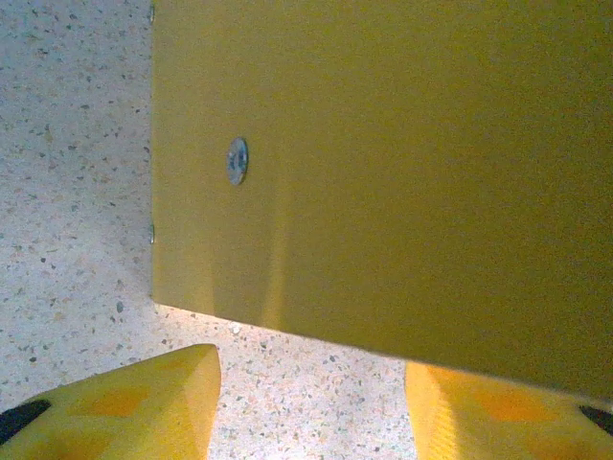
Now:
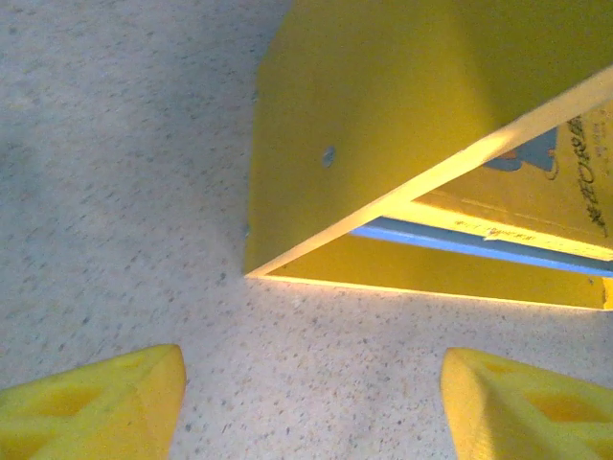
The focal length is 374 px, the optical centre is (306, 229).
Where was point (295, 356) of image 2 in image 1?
[238, 399]
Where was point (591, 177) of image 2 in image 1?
out of view
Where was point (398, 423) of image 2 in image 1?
[376, 450]
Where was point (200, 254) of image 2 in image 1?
[78, 280]
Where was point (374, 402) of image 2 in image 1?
[346, 432]
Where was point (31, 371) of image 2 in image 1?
out of view
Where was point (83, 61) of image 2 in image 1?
out of view
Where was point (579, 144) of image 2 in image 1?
out of view
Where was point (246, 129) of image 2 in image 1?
[141, 70]
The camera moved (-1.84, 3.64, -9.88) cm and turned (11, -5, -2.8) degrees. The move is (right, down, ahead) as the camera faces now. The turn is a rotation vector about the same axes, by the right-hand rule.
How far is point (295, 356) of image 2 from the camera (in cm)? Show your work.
Same point in image 1: (238, 399)
Lens distortion: small
With the camera's turn undone = (238, 399) rotated by (-11, 5, 2.8) degrees = (255, 489)
Disparity in y = 489 - 356 = 133 px
Pixels from centre = 489 - 229 = 260 px
Depth = (focal length * move down - pixels from centre * move ahead) / disparity = (374 * 3.64 - 260 * (-9.88)) / 133 = (1361.36 - (-2568.8)) / 133 = 3930.16 / 133 = 29.6 cm
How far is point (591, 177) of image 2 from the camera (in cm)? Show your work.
Same point in image 1: out of view, so can't triangulate
Depth by eye: about 22.9 cm
